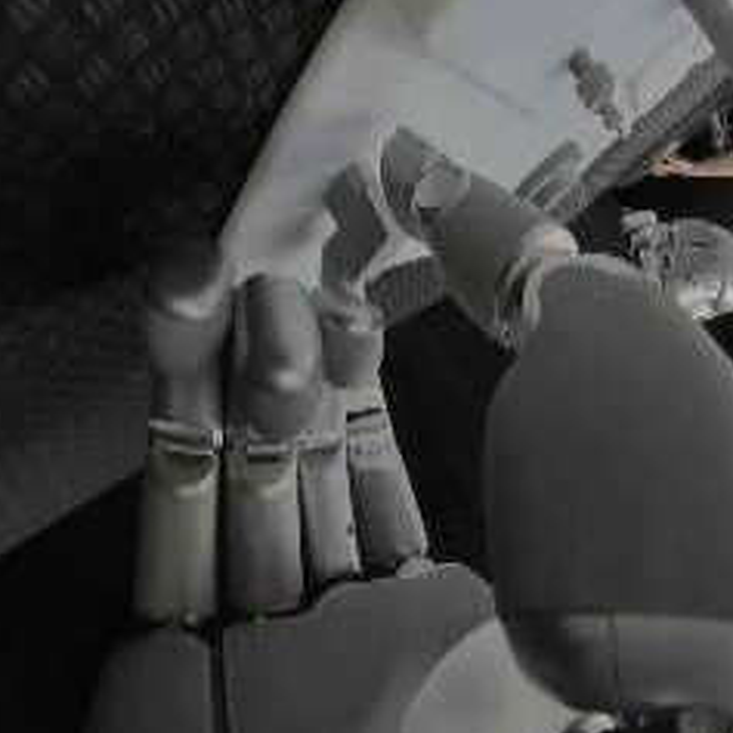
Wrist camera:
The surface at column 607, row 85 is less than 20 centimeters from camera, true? yep
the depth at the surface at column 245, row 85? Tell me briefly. I'd say 8.5 centimeters.
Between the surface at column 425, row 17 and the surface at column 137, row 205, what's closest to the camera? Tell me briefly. The surface at column 425, row 17 is in front.
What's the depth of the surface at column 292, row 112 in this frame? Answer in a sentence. The camera is 9.5 centimeters from the surface at column 292, row 112.
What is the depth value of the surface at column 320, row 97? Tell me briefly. About 9.3 centimeters from the camera.
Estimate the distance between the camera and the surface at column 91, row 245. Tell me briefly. I'd estimate 9.3 centimeters.
